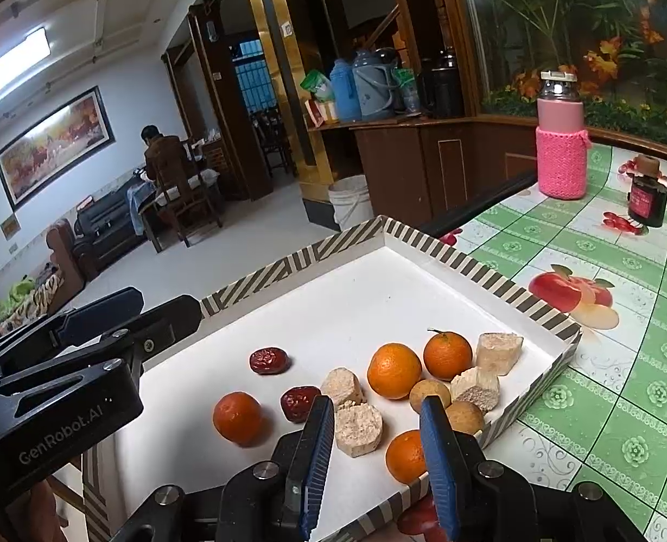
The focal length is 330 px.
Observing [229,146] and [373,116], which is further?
[229,146]

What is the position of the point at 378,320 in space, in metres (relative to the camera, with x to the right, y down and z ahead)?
(0.036, 0.039, 0.265)

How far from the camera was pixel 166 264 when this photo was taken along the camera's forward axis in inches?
112.93

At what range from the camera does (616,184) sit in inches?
15.82

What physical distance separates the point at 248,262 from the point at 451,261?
2.163 m

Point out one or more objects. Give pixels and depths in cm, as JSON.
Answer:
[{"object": "pink bottle", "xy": [561, 153], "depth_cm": 36.0}]

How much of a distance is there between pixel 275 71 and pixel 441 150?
1367mm

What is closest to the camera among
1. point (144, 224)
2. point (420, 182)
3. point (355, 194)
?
point (420, 182)

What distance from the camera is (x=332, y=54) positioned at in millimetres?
1844

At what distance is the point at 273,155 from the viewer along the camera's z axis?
4210mm

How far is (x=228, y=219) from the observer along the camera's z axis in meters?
3.361

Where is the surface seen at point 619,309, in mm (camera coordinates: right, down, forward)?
(241, 22, 208)

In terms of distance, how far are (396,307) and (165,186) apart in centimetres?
319.2

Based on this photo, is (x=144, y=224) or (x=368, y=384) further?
(x=144, y=224)

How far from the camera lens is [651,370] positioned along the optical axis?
0.493 ft

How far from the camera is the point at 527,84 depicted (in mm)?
1038

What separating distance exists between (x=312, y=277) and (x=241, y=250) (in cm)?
231.3

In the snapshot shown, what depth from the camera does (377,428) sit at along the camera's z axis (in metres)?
0.167
